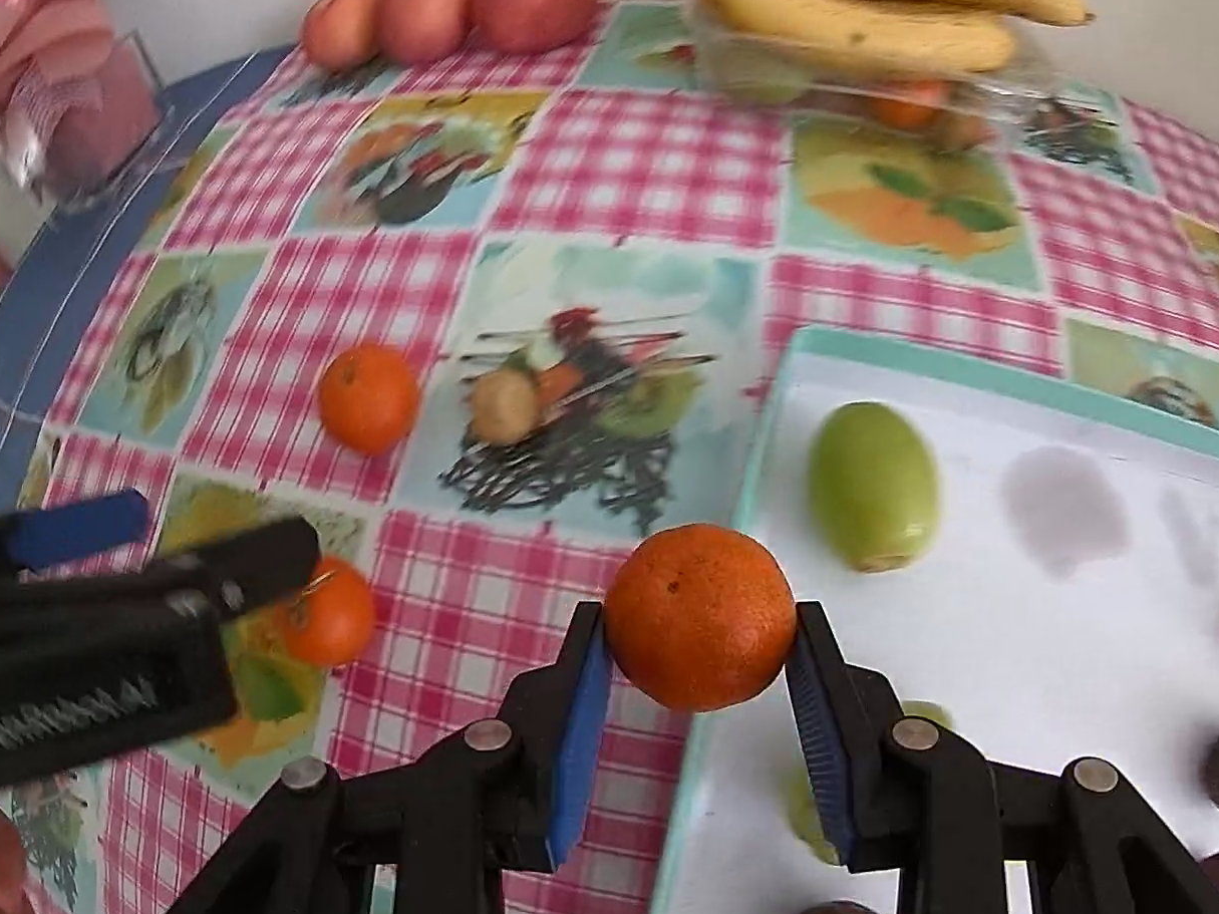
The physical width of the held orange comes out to 34 mm.
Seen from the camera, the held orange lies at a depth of 100 mm.
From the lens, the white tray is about 171 mm away.
